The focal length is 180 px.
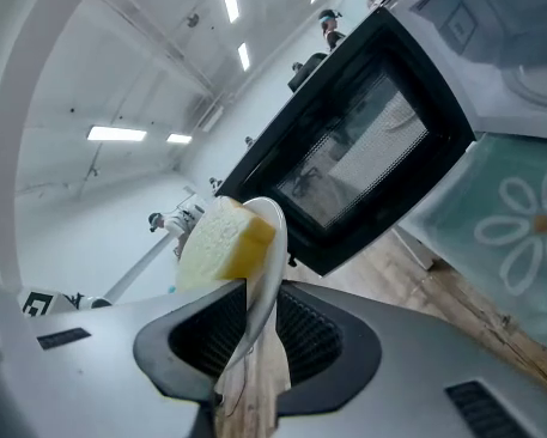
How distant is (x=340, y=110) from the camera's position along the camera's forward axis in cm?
19.1

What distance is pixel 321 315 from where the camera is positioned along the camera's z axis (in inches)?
2.91

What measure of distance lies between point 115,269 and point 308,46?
20.269 feet

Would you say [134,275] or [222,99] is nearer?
[134,275]

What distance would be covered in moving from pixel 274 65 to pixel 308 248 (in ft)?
17.68

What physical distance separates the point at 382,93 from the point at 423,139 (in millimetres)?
90

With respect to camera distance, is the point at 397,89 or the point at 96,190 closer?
the point at 397,89

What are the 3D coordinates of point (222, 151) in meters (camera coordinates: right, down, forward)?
(-1.498, -1.939, 4.832)

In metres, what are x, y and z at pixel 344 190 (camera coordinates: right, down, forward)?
(0.102, -0.039, 0.250)

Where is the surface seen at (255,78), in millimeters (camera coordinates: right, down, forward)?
(-471, -3861, 4033)

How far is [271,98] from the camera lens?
4.14 metres

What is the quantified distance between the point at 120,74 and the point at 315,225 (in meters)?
3.29

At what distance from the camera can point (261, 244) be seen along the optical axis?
117mm

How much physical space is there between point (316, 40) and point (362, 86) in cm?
536.4

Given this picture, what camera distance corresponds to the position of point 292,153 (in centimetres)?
22.6

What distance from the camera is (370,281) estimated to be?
1.07 m

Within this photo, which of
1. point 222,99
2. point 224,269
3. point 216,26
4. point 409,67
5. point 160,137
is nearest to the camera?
point 224,269

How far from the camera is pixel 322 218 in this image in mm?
274

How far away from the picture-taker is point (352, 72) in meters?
0.16

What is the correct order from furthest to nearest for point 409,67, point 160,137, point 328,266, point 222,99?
point 222,99, point 160,137, point 328,266, point 409,67

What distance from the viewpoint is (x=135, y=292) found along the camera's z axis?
2.10 metres

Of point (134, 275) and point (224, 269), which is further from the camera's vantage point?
point (134, 275)

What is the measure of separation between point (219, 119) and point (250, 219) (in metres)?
5.59
